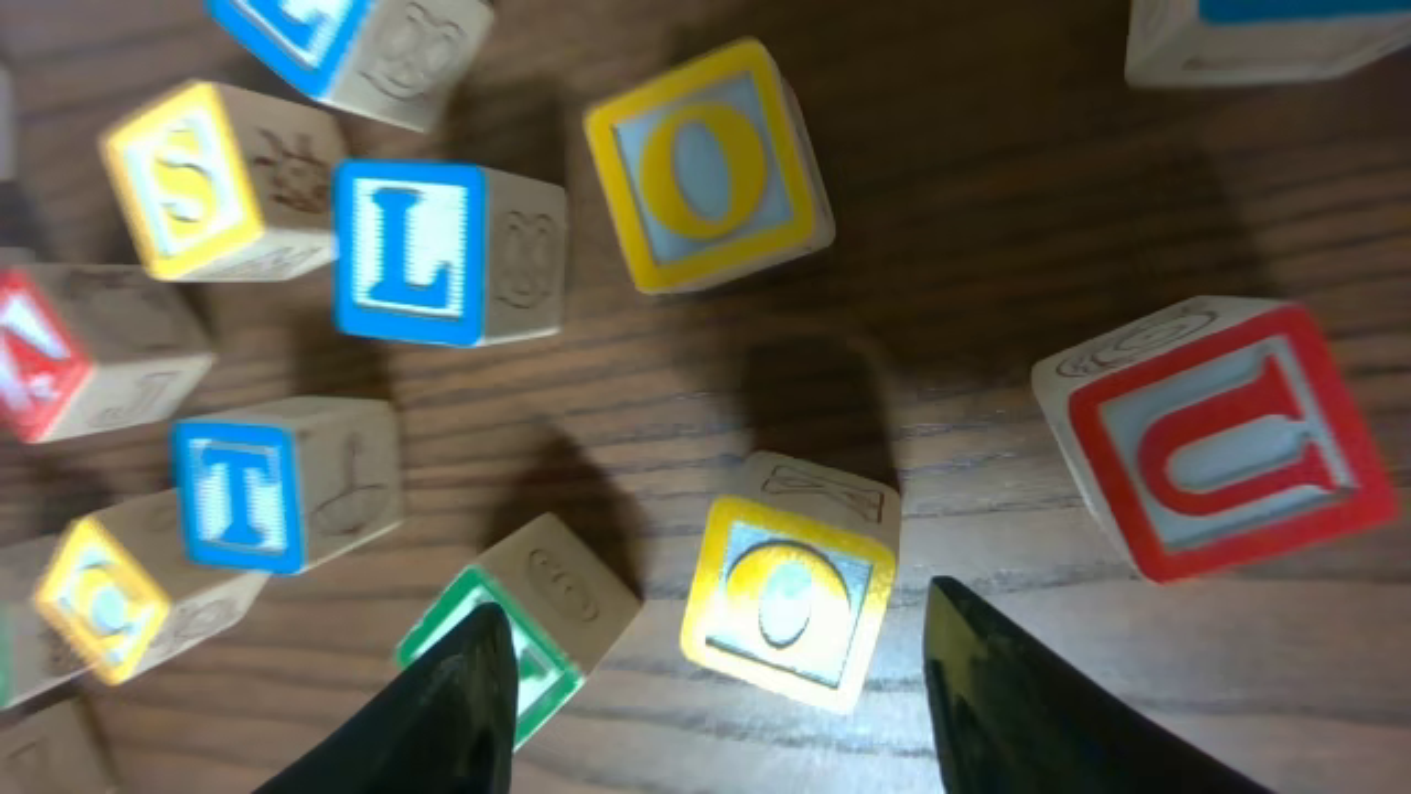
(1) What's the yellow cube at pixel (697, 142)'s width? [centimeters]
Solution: 3 centimeters
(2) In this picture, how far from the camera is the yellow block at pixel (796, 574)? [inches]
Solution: 4 inches
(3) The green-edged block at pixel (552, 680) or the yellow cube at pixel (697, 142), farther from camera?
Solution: the green-edged block
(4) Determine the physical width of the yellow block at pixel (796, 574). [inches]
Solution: 1 inch
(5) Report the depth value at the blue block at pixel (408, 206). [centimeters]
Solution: 12 centimeters
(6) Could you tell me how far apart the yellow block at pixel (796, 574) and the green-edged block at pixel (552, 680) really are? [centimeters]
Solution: 5 centimeters
